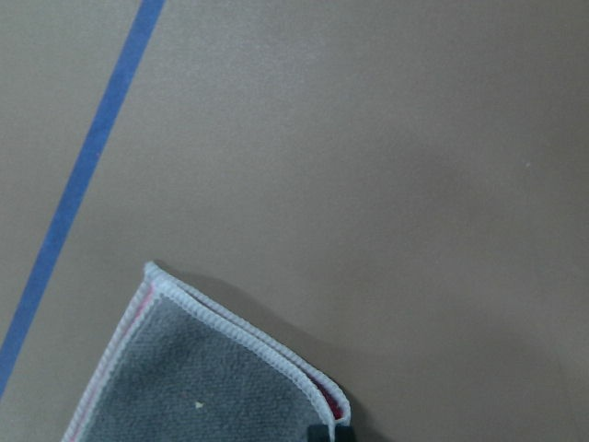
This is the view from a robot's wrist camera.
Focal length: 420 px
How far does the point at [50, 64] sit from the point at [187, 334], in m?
around 0.140 m
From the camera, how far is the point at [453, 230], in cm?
around 16.5 cm
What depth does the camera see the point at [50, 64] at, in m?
around 0.197 m
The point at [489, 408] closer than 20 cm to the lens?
yes
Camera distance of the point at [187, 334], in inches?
around 7.2 in
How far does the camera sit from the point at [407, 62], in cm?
around 16.5 cm
